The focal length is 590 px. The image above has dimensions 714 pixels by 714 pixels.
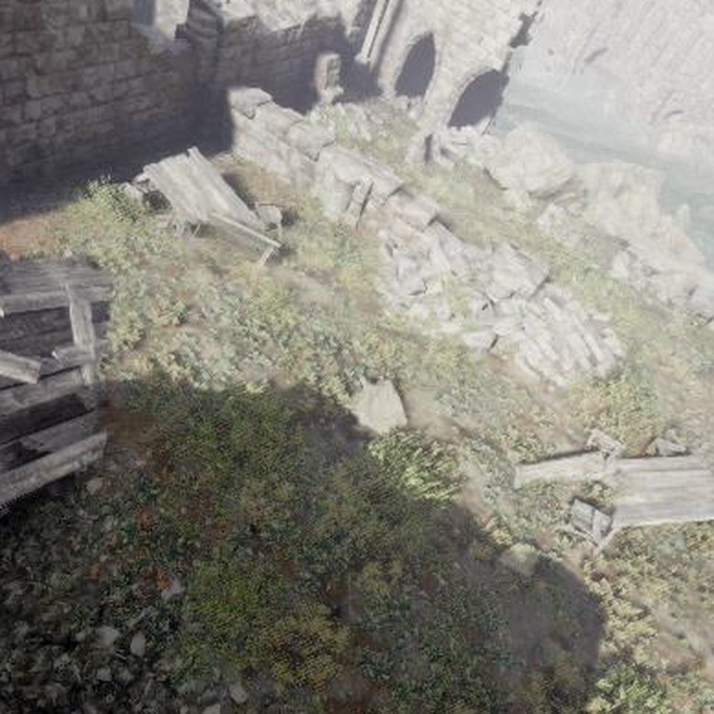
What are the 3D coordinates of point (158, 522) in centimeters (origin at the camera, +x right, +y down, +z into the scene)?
(-283, 231, 820)

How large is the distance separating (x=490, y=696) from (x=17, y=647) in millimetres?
5904

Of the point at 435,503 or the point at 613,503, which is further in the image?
the point at 613,503

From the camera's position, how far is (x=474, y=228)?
16.8 meters

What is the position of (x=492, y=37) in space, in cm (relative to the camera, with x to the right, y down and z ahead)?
(468, -1126, 2053)

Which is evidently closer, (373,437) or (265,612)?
(265,612)

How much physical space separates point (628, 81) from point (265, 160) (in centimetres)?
3819

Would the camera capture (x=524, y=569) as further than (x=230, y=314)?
No

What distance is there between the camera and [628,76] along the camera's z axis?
43.5 meters

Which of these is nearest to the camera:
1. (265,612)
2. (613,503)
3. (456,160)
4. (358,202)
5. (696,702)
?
(265,612)

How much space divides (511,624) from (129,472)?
5944 millimetres

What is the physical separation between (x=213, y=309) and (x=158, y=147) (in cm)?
677

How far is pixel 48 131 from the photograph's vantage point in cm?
1219

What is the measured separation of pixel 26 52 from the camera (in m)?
10.6

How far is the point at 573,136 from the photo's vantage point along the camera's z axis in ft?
119

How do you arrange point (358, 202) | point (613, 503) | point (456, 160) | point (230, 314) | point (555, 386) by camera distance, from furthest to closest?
point (456, 160) > point (358, 202) > point (555, 386) > point (230, 314) > point (613, 503)

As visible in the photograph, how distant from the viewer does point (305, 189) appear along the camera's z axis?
15636 millimetres

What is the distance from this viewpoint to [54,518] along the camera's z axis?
783 cm

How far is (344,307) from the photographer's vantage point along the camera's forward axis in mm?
12841

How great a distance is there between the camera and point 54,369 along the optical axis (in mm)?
8927

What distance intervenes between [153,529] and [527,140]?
1696 cm

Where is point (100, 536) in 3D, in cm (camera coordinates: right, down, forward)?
(-353, 243, 786)

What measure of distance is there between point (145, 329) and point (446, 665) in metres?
7.35
